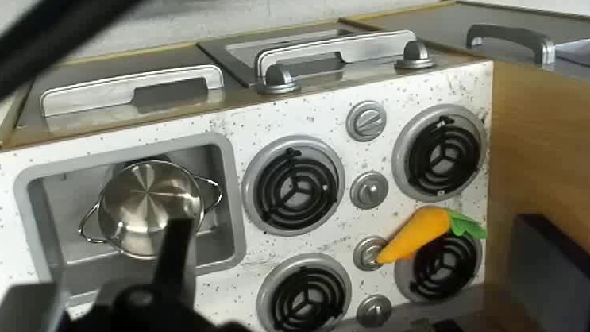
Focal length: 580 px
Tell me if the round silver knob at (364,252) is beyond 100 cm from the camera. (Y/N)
N

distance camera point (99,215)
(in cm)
approximately 72.5 cm

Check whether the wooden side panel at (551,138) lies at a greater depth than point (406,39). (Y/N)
N

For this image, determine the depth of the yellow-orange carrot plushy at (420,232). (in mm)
approximately 815 mm

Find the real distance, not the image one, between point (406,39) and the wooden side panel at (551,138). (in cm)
approximately 27.1 cm

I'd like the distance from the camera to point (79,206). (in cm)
approximately 74.0 cm

